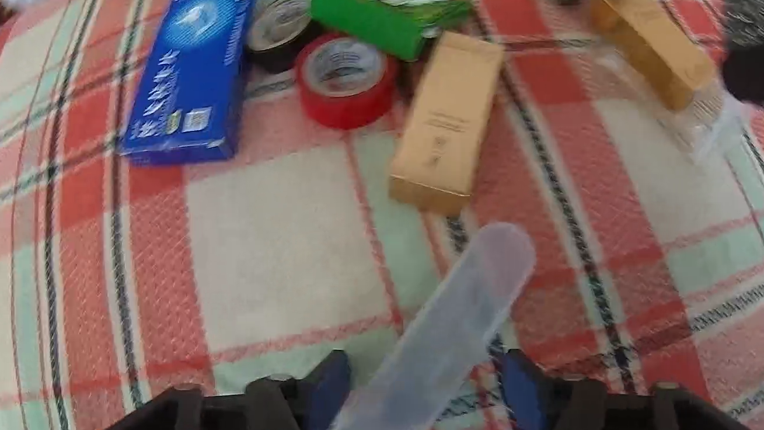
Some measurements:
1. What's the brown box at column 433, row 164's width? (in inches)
1.2 inches.
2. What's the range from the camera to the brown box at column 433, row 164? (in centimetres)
16.0 centimetres.
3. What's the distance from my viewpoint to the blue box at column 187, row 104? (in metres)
0.169 metres.
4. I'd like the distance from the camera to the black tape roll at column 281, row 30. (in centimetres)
18.3 centimetres.
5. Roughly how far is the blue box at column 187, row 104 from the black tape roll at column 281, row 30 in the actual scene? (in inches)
2.3 inches.
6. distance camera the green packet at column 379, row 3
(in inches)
6.6 inches.
